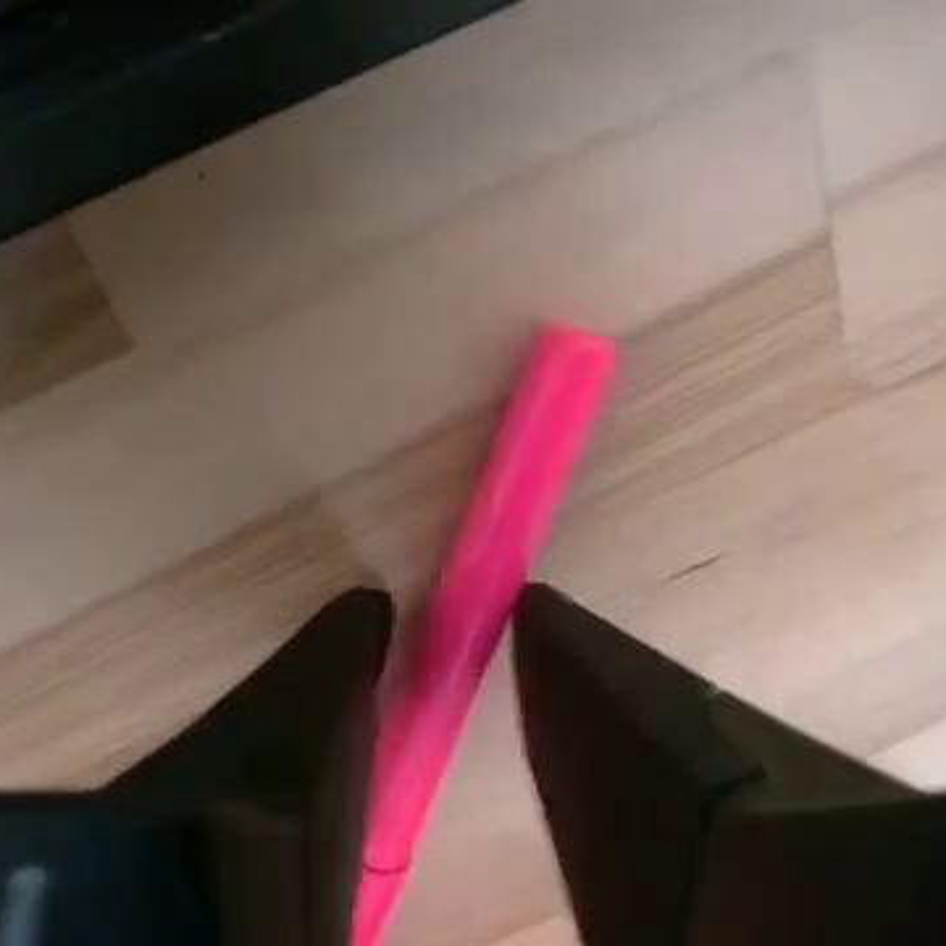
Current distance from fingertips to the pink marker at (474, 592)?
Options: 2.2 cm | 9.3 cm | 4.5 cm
2.2 cm
